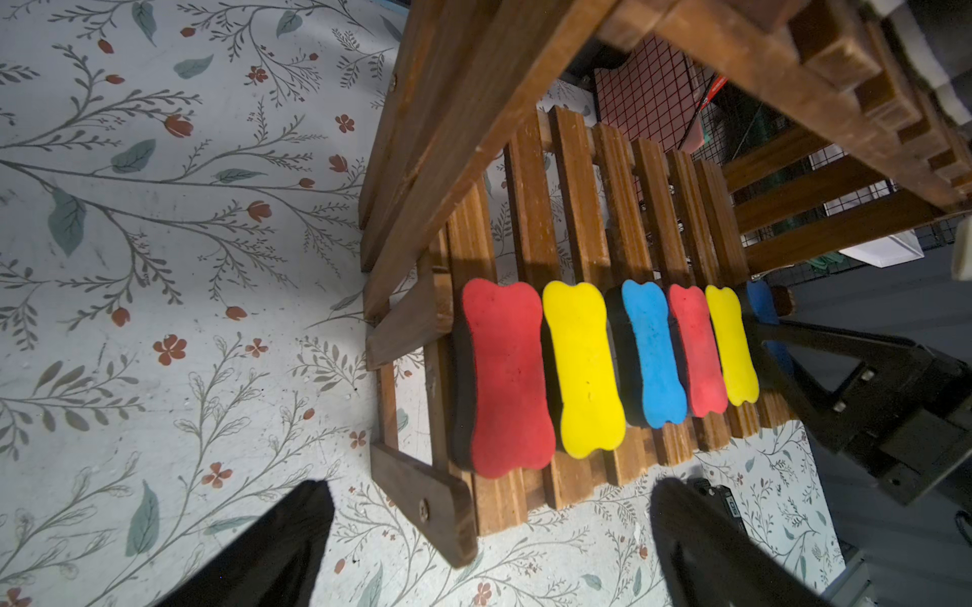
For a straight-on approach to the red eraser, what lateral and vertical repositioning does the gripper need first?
Right 0.9cm, then up 0.6cm.
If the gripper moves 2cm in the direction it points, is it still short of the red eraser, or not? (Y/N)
Y.
